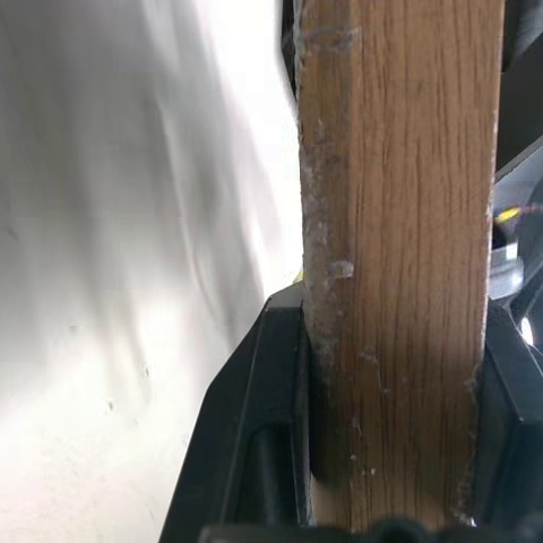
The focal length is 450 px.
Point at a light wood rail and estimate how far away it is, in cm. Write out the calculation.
Position in the image: (398, 260)
Edges: (304, 263), (487, 263)
Span in pixels = 487 - 304 = 183 px
Physical span ≈ 2.6 cm
Depth = focal length * physical span / span in pixels = 450 * 2.6 / 183 = 6.4 cm
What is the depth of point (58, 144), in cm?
12.5
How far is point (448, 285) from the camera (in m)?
0.063
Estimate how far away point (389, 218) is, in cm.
6.2
